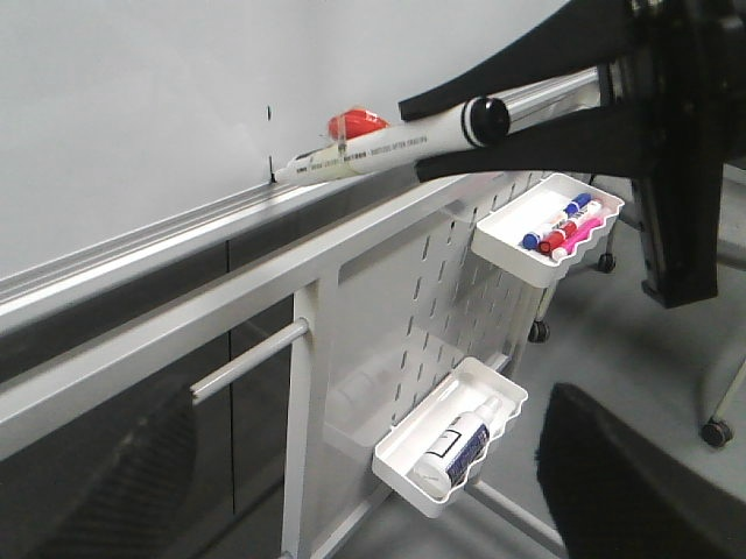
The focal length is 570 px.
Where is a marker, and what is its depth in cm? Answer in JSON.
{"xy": [478, 122], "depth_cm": 18.0}
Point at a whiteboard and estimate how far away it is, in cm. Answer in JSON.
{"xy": [135, 122], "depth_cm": 21.4}
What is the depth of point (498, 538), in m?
1.04
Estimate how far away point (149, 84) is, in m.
0.21
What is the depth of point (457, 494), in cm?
57.2
